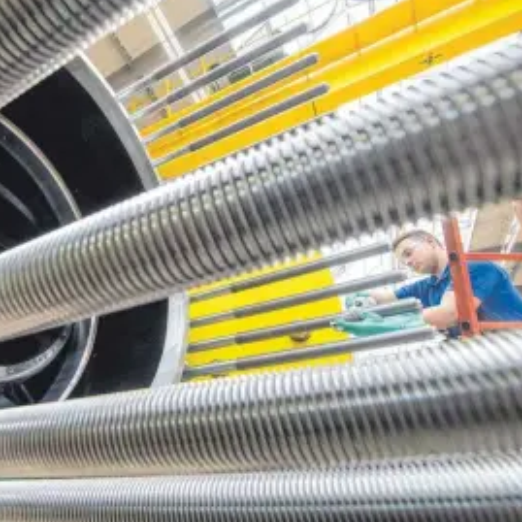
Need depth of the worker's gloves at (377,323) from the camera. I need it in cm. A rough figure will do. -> 289 centimetres.
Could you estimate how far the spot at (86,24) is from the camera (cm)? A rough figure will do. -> 143 centimetres.
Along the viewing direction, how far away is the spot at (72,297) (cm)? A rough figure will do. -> 153 centimetres.
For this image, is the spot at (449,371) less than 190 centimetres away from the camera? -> Yes.
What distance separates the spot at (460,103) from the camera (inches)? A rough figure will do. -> 48 inches.
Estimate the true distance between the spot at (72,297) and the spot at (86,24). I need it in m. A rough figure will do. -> 0.44 metres.
